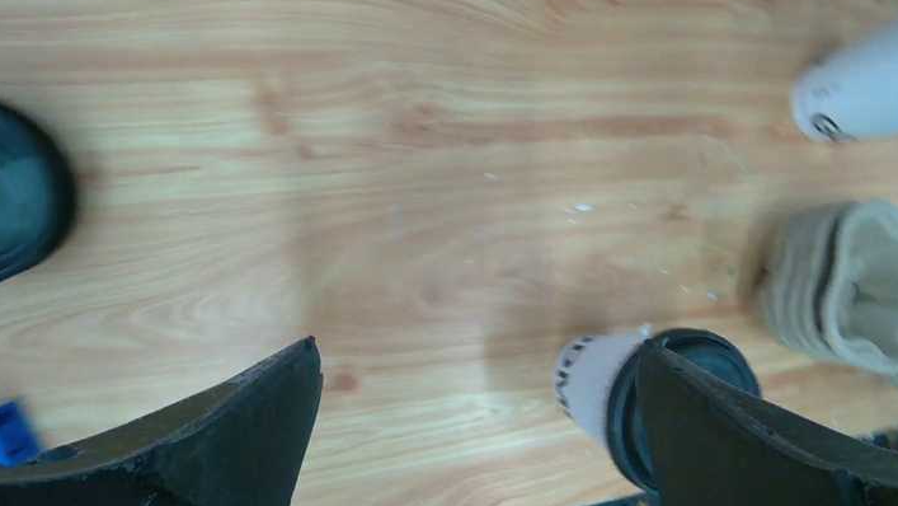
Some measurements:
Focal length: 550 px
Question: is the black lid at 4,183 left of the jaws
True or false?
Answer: true

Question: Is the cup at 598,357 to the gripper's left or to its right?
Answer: right

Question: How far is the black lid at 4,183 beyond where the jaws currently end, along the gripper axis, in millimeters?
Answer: approx. 118mm

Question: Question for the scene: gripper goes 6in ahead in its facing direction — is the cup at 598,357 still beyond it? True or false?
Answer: false

